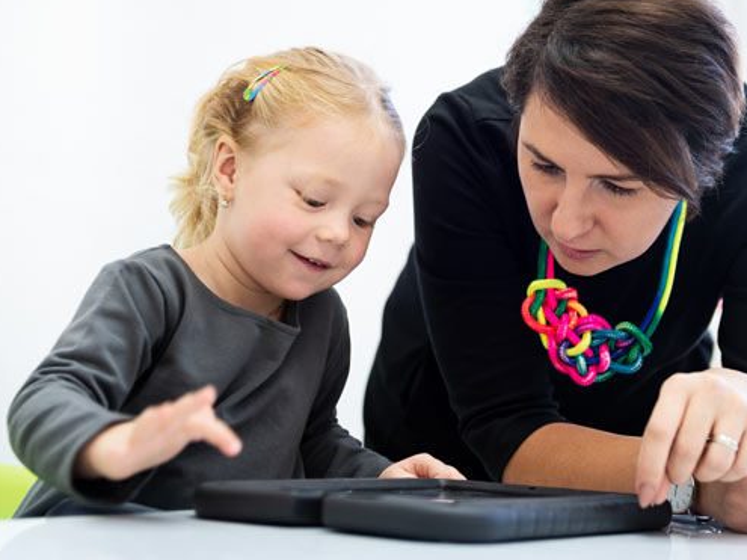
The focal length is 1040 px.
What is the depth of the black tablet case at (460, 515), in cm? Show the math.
Opposite edges: (194, 497), (667, 524)
True span: about 30.6 cm
Span in pixels = sqrt((667 - 194)^2 + (524 - 497)^2) = 474 px
Distance from the camera = focal length * true span / span in pixels = 1040 * 30.6 / 474 = 67.1 cm
